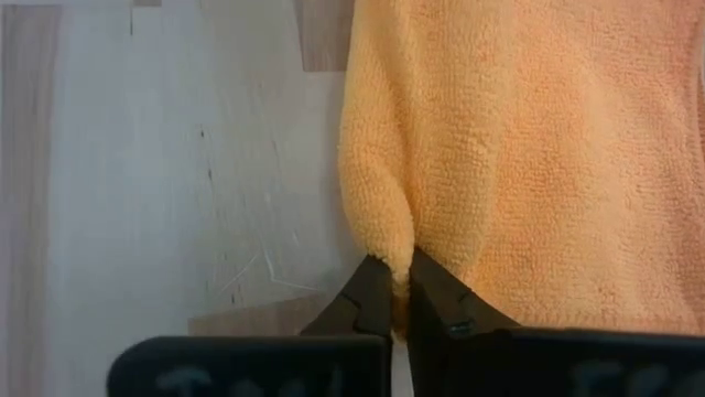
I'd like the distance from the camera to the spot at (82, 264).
Around 0.093 m.
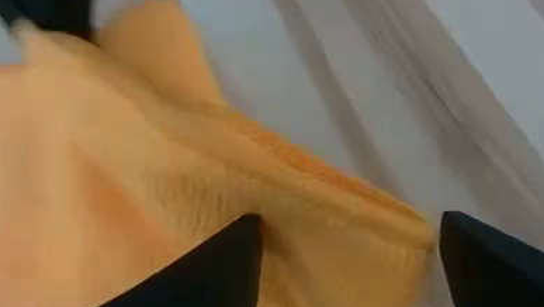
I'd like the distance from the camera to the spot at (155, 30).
Around 0.185 m.
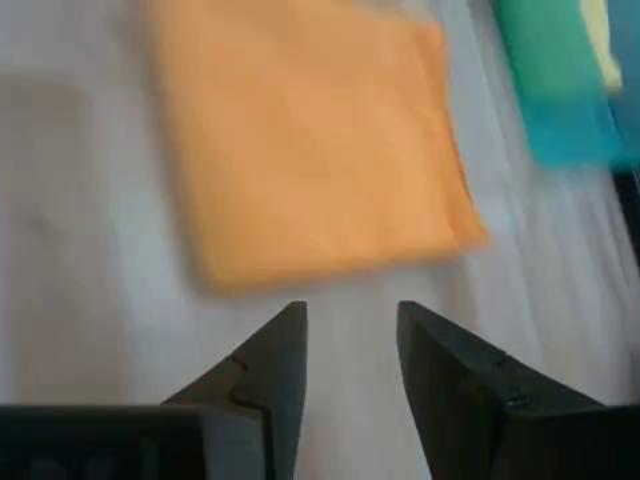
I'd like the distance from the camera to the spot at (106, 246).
Around 0.162 m.
